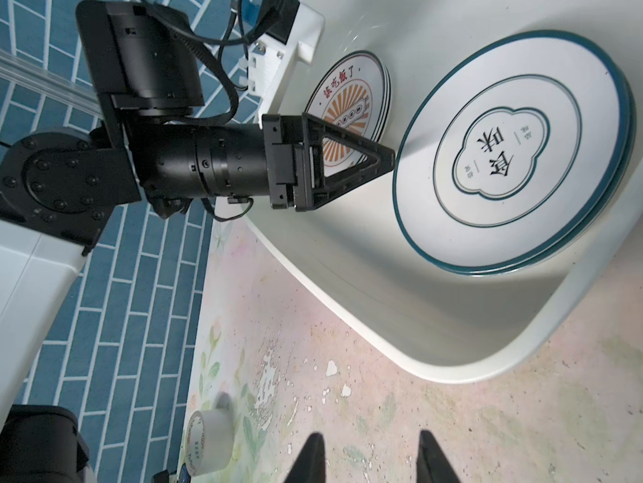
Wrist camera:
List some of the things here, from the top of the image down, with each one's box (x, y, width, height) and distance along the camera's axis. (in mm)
1. white plate: [394, 31, 240, 243]; 254 mm
2. white tape roll: [185, 409, 49, 67]; 503 mm

